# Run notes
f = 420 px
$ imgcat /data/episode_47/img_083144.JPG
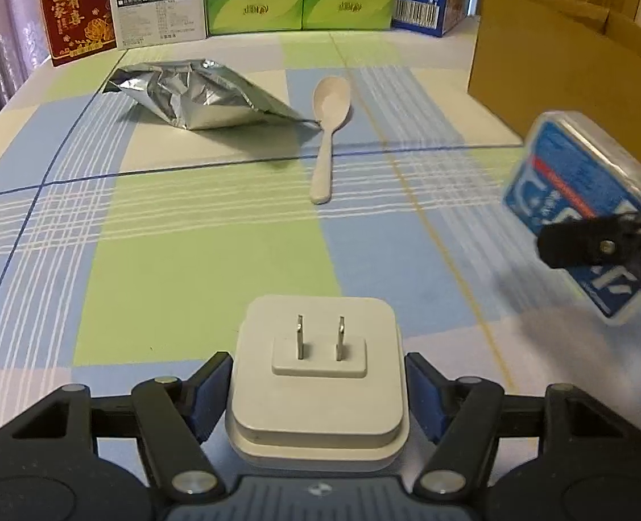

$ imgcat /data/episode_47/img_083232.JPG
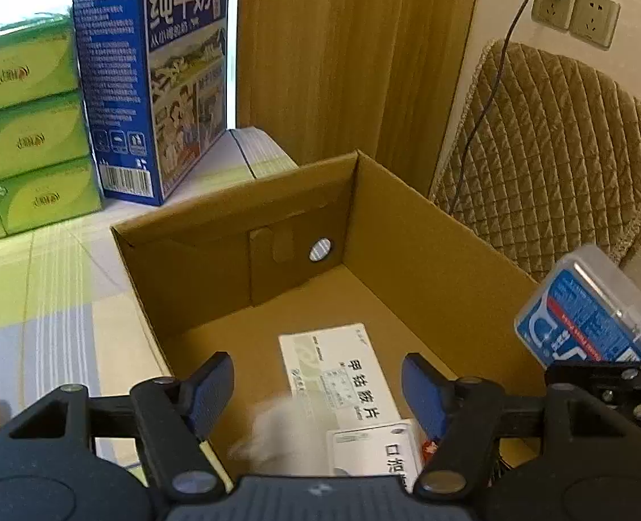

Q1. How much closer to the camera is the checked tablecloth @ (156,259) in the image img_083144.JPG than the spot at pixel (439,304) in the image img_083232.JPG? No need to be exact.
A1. 0.09 meters

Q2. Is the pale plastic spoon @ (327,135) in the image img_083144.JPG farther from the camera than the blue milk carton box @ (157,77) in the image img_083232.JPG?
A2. no

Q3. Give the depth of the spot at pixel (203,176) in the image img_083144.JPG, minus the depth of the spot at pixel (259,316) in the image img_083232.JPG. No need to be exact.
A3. -0.08 meters

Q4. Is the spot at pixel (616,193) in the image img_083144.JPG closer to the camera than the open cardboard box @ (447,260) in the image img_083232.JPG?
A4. yes

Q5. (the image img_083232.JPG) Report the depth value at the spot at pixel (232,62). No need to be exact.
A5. 0.58 meters

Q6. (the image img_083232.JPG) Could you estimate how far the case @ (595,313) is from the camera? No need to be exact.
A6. 0.15 meters

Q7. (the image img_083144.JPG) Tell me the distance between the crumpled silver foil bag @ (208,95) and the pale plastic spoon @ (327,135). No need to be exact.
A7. 0.10 meters

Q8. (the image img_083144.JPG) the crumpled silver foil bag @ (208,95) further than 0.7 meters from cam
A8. no

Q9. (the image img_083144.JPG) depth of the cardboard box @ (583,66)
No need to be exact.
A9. 0.26 meters

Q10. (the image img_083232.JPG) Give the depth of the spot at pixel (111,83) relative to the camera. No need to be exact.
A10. 0.38 meters

